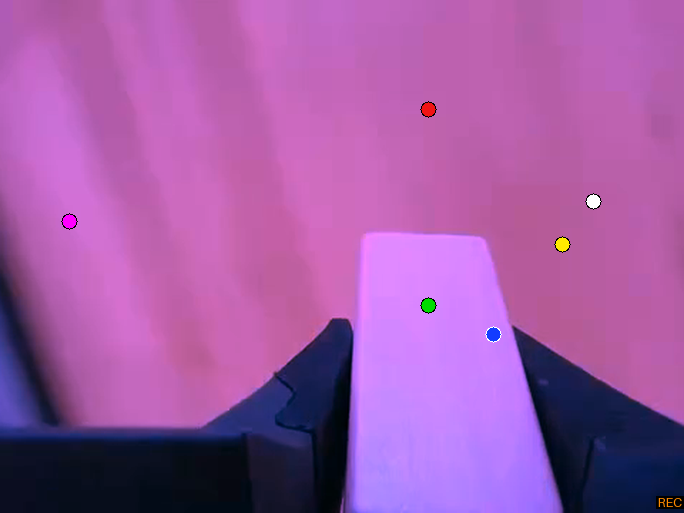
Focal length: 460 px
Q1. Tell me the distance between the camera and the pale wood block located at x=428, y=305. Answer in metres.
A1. 0.086

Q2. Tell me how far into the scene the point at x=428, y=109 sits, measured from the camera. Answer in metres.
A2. 0.297

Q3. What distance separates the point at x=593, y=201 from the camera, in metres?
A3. 0.279

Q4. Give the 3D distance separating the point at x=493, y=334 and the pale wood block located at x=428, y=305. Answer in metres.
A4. 0.013

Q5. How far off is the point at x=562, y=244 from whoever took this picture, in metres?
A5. 0.287

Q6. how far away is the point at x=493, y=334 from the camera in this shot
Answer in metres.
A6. 0.080

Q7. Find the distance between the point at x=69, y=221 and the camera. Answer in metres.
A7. 0.380

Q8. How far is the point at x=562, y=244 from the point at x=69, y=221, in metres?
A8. 0.368

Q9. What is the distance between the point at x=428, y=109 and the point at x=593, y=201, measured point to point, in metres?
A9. 0.121

